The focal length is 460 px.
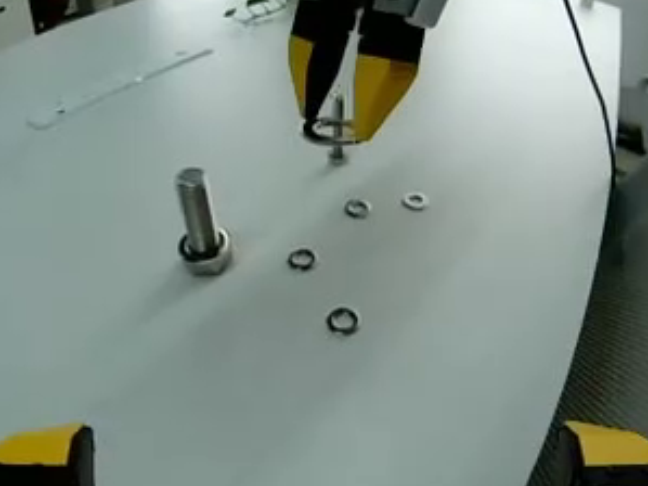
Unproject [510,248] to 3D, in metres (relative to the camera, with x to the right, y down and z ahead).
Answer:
(0.132, 0.004, 0.307)

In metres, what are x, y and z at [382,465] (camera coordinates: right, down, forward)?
(0.027, 0.101, 0.191)

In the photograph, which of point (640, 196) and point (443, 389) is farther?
point (640, 196)

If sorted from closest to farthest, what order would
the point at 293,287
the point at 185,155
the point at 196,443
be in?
the point at 196,443
the point at 293,287
the point at 185,155

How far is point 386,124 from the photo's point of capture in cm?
44.8

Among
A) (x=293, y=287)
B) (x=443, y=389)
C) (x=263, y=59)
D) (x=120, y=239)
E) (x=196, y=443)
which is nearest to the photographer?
(x=196, y=443)

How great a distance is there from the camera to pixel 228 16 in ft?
2.644

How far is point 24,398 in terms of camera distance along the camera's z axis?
205 millimetres

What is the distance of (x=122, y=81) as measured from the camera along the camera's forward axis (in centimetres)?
55.4

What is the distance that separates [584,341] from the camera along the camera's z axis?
0.255 metres

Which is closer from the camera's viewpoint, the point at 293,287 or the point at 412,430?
the point at 412,430

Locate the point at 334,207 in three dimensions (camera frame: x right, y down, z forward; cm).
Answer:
(0.8, -2.7, 34.2)

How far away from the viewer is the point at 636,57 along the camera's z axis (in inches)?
67.28

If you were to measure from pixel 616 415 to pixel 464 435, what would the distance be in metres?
0.089

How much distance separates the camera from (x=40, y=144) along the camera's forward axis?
43.1 centimetres

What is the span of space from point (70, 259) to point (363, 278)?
0.205 metres

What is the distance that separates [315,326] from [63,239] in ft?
0.674

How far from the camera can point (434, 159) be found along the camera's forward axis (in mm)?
398

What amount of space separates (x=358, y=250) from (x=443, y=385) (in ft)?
0.366

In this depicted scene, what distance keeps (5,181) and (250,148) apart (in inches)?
9.95

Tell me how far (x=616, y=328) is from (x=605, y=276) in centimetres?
5.7

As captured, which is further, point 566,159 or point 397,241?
point 566,159

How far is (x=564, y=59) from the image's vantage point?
27.49 inches
